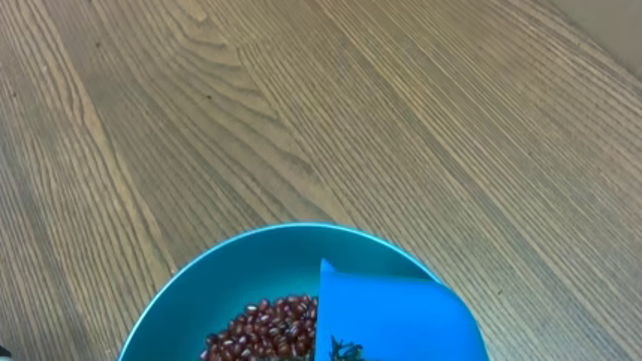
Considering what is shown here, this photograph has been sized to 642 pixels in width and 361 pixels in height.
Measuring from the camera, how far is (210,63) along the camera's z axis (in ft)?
1.386

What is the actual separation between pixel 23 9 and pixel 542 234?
1.649 feet

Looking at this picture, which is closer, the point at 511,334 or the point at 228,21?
the point at 511,334

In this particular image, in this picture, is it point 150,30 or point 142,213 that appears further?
point 150,30

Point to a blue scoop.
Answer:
[398,342]

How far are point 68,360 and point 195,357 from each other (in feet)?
0.390

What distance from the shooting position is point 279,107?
1.295ft

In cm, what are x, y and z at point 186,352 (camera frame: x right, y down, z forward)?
(-7.1, 9.0, 25.1)

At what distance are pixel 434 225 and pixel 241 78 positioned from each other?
0.658 feet

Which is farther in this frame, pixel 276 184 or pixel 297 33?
pixel 297 33

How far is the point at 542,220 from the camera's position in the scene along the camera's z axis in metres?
0.332

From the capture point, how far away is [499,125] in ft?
1.214

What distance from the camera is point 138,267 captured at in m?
0.341

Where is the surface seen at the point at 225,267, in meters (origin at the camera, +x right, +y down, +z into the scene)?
(-0.048, 0.044, 0.244)

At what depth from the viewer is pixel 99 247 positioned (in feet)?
1.151

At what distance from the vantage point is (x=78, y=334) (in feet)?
1.060

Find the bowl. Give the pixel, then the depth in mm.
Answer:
[153, 349], 230 mm

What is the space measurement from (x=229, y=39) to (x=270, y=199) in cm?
16.2

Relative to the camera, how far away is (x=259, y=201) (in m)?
0.357
